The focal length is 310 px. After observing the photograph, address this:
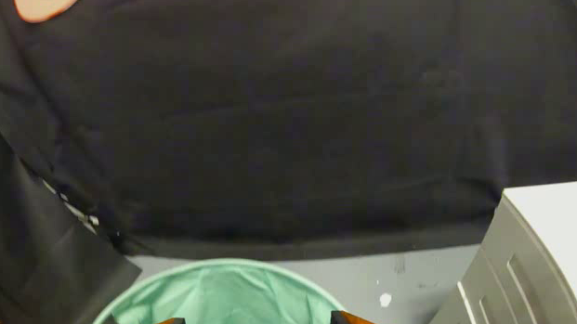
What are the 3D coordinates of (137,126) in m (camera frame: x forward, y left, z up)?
(0.788, 0.436, 0.130)

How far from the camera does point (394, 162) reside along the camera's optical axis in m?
0.974

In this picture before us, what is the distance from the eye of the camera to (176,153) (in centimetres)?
85.9

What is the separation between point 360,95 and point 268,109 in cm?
26.4

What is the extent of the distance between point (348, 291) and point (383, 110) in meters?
0.755

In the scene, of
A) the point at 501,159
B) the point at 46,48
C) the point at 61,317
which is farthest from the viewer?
the point at 501,159

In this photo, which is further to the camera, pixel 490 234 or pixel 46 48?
pixel 46 48

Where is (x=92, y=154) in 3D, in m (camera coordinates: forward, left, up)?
(0.811, 0.628, 0.047)

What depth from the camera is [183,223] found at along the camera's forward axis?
3.358ft

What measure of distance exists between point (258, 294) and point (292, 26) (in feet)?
2.283

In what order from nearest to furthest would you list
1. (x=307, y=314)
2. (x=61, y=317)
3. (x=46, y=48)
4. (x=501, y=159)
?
(x=307, y=314)
(x=46, y=48)
(x=61, y=317)
(x=501, y=159)

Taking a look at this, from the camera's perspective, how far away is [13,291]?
56.4 cm

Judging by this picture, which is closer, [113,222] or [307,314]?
[307,314]

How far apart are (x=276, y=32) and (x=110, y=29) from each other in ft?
1.433

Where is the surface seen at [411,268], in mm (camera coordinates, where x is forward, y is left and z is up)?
(1082, -523, -478)

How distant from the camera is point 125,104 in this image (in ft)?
2.434

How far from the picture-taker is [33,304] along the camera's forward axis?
618 millimetres

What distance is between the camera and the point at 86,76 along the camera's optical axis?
669mm

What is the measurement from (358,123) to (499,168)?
714mm

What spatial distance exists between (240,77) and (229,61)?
56mm

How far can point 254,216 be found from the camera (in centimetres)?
104.8

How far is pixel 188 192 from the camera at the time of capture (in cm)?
94.7
